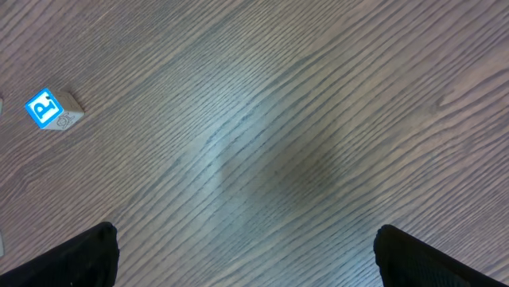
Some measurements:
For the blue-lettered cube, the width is 1.6 in.
